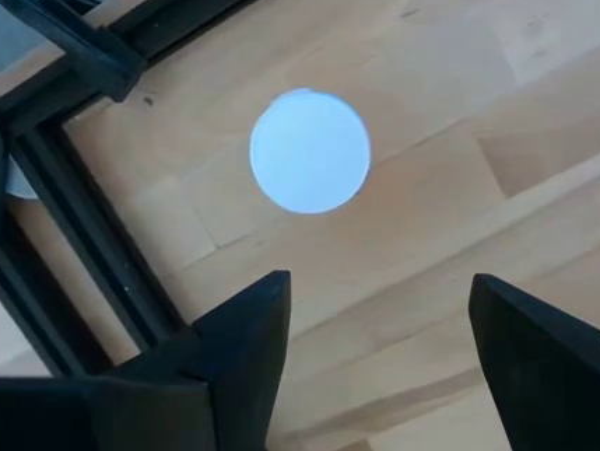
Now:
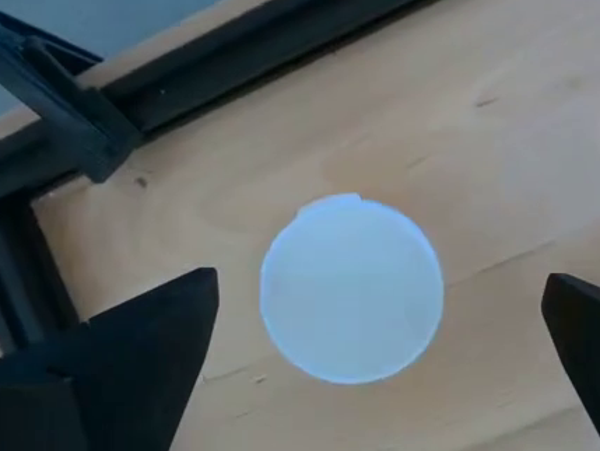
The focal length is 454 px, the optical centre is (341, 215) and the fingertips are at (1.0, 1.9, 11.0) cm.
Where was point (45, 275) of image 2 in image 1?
[85, 181]
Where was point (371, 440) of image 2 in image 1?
[342, 273]
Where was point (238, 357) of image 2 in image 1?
[241, 225]
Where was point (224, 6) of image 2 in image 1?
out of view
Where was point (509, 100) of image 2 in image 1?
[426, 9]
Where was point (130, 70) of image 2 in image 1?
[131, 8]
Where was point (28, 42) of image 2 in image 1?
out of view
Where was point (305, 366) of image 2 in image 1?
[287, 203]
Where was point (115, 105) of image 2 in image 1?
[121, 39]
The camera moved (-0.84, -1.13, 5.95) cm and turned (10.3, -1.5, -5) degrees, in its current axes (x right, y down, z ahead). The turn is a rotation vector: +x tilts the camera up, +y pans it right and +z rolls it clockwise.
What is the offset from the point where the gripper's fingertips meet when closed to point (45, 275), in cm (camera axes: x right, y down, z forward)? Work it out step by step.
In image 1: (85, 181)
Lens distortion: small
Corrected for the turn = (85, 181) rotated by (-10.3, 1.5, 5) degrees = (101, 241)
Shift in x = 101 − 45 = 56 px
Pixels from centre = 101 − 341 = -240 px
Depth = (focal length × move right − pixels from centre × move ahead) ÷ shift = (454 × (-0.84) − (-240) × 5.95) ÷ 56 = (-381.36 − (-1428)) ÷ 56 = 1046.64 ÷ 56 = 18.7 cm
Right of the camera = (x − centre x) × depth ÷ focal length = (45 − 341) × 18.7 ÷ 454 = -12.2 cm
Down from the camera = (y − centre y) × depth ÷ focal length = (275 − 215) × 18.7 ÷ 454 = 2.5 cm
From the fingertips = (right, down, depth) − fingertips = (-12.2, 2.5, 18.7) − (1.0, 1.9, 11.0) = (-13.2, 0.6, 7.7) cm
Would the fingertips close on that exact spot? no
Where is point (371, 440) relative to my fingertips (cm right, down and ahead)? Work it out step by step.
In image 1: (342, 273)
Lens distortion: small
Corrected for the turn = (342, 273) rotated by (-10.3, 1.5, 5) degrees = (345, 359)
Shift in y = 359 − 440 = -81 px
Pixels from centre = 359 − 215 = 144 px
Depth = (focal length × move down − pixels from centre × move ahead) ÷ shift = (454 × (-1.13) − 144 × 5.95) ÷ (-81) = (-513.02 − 856.8) ÷ (-81) = -1369.82 ÷ (-81) = 16.9 cm
Right of the camera = (x − centre x) × depth ÷ focal length = (371 − 341) × 16.9 ÷ 454 = 1.1 cm
Down from the camera = (y − centre y) × depth ÷ focal length = (440 − 215) × 16.9 ÷ 454 = 8.4 cm
From the fingertips = (right, down, depth) − fingertips = (1.1, 8.4, 16.9) − (1.0, 1.9, 11.0) = (0.1, 6.5, 5.9) cm
Would the fingertips close on that exact spot? no
